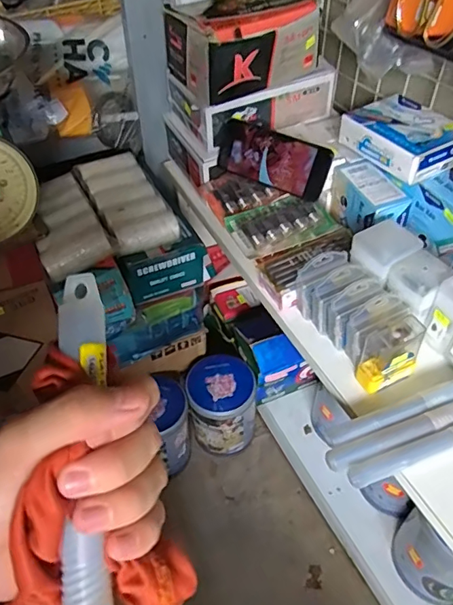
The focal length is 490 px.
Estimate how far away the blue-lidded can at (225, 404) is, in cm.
85.0
